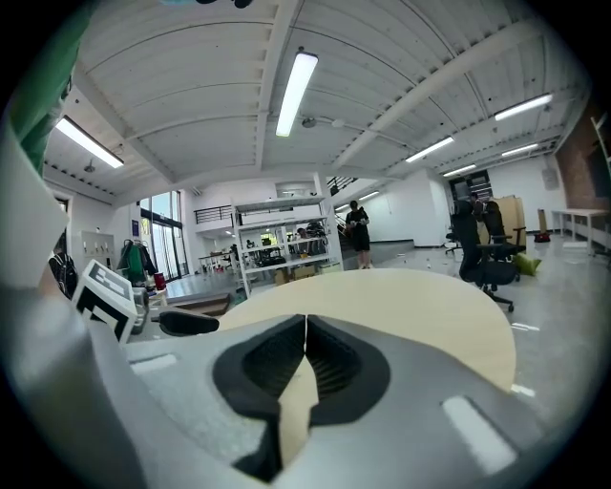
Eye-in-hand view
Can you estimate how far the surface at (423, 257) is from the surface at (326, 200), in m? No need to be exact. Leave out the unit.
3.1
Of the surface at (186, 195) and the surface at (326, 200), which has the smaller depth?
surface at (326, 200)
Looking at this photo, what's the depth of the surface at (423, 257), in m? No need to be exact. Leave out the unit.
3.3
